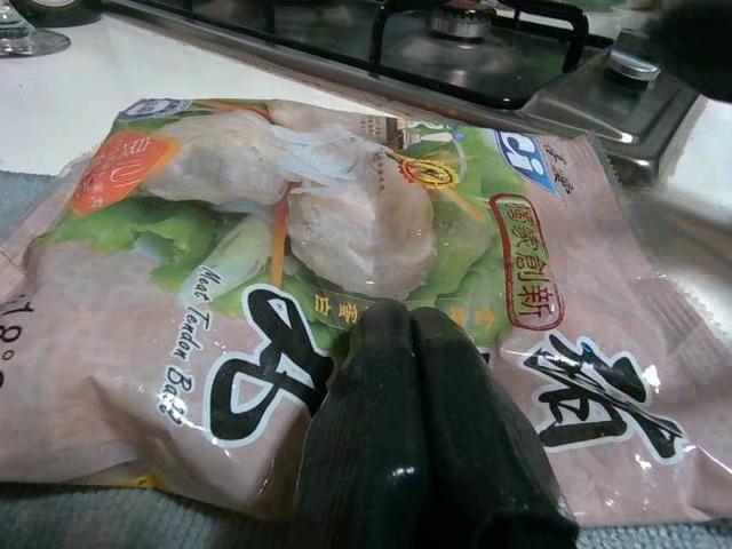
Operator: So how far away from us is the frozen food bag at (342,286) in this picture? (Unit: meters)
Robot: 0.111m
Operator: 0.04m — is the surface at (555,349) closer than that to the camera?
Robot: no
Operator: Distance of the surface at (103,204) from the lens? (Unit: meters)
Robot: 0.111m
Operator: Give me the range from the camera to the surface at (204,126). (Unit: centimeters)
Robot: 12.9cm
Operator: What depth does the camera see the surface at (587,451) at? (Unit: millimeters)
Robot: 88mm
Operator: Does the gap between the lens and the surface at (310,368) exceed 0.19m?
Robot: no
